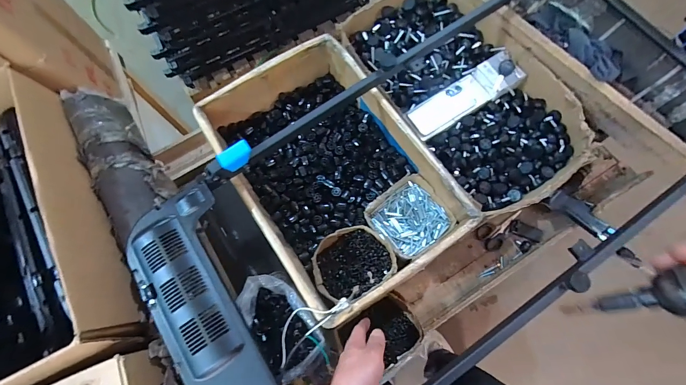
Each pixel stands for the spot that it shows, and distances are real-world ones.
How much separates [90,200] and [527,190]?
2.912ft

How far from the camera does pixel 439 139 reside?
744 mm

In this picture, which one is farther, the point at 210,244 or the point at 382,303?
the point at 210,244

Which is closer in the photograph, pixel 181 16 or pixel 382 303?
pixel 382 303

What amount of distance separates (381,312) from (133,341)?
1.549ft

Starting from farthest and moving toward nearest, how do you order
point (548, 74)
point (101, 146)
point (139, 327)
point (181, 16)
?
point (181, 16) → point (548, 74) → point (101, 146) → point (139, 327)

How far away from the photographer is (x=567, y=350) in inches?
54.45

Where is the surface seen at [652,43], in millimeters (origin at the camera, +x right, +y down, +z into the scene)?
(625, -301, 635)

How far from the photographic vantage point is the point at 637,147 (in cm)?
69.8

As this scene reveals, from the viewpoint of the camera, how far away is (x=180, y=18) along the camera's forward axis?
3.924 feet

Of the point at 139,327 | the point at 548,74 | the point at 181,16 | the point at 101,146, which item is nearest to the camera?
the point at 139,327

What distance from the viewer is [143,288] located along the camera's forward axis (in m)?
0.490

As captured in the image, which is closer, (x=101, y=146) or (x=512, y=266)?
(x=101, y=146)

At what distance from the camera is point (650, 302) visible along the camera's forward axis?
254 millimetres

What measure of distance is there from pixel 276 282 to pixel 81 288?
295mm

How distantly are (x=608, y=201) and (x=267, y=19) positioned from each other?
4.715 ft

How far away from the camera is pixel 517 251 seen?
752mm

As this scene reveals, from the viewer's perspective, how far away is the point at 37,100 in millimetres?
563

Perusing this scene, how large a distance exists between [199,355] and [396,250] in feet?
1.317

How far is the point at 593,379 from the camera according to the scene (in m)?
1.316

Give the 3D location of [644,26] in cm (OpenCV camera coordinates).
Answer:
(61.0, -33.7, 63.8)

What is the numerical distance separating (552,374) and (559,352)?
4.39 inches

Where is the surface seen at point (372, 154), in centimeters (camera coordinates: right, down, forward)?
(6.8, -8.7, 72.8)
